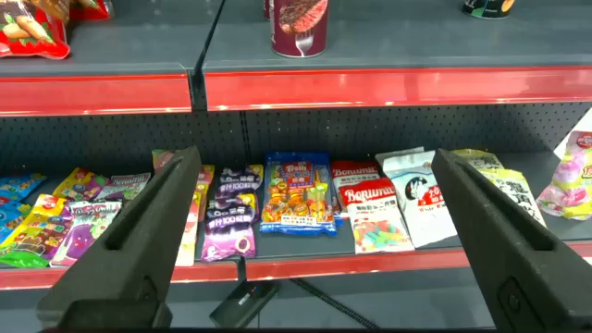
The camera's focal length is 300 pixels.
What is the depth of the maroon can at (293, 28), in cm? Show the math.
Real size ≈ 6.1 cm
Edges: (272, 28), (326, 28)
Apparent size = 326 − 272 = 54 px
Distance = focal length × real size / apparent size = 300 × 6.1 / 54 = 33.9 cm
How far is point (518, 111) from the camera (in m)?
0.761
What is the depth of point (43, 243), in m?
0.652
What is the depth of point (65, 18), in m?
0.403
